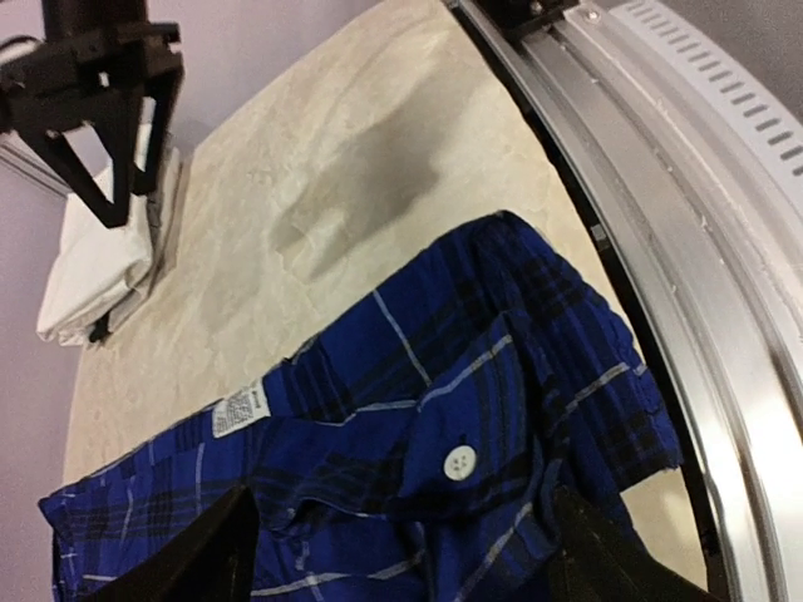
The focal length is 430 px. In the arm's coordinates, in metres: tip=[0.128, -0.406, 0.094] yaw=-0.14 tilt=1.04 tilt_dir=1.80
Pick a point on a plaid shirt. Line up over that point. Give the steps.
Plaid shirt: at (486, 350)
Where the gripper would land: (471, 511)
Gap right in the image ≈ 0.007 m
Gap up in the image ≈ 0.057 m
Image right, in the arm's axes = (cos(yaw), sin(yaw)) = (cos(-0.14), sin(-0.14)) = (0.990, -0.140)
Image up, in the arm's axes = (-sin(yaw), cos(yaw)) = (0.140, 0.990)
Move = gap right × image right + gap up × image up = 0.007 × (0.990, -0.140) + 0.057 × (0.140, 0.990) = (0.015, 0.055) m
Goal = tip + move = (0.128, -0.406) + (0.015, 0.055) = (0.143, -0.351) m
Distance to move = √(0.015² + 0.055²) = 0.057 m
Already lined up (within 0.02 m)? 0.057 ≥ 0.02, so no
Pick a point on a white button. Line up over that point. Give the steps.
White button: at (461, 460)
Where the gripper would land: (471, 511)
Gap right in the image ≈ -0.004 m
Gap up in the image ≈ 0.018 m
Image right, in the arm's axes = (cos(yaw), sin(yaw)) = (cos(-0.14), sin(-0.14)) = (0.990, -0.140)
Image up, in the arm's axes = (-sin(yaw), cos(yaw)) = (0.140, 0.990)
Move = gap right × image right + gap up × image up = -0.004 × (0.990, -0.140) + 0.018 × (0.140, 0.990) = (-0.001, 0.018) m
Goal = tip + move = (0.128, -0.406) + (-0.001, 0.018) = (0.127, -0.388) m
Distance to move = √((-0.001)² + 0.018²) = 0.018 m
Already lined up (within 0.02 m)? 0.018 < 0.02, so yes
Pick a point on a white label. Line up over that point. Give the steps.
White label: at (244, 408)
Where the gripper would land: (471, 511)
Gap right in the image ≈ -0.158 m
Gap up in the image ≈ 0.058 m
Image right, in the arm's axes = (cos(yaw), sin(yaw)) = (cos(-0.14), sin(-0.14)) = (0.990, -0.140)
Image up, in the arm's axes = (-sin(yaw), cos(yaw)) = (0.140, 0.990)
Move = gap right × image right + gap up × image up = -0.158 × (0.990, -0.140) + 0.058 × (0.140, 0.990) = (-0.148, 0.080) m
Goal = tip + move = (0.128, -0.406) + (-0.148, 0.080) = (-0.020, -0.326) m
Distance to move = √((-0.148)² + 0.080²) = 0.168 m
Already lined up (within 0.02 m)? 0.168 ≥ 0.02, so no
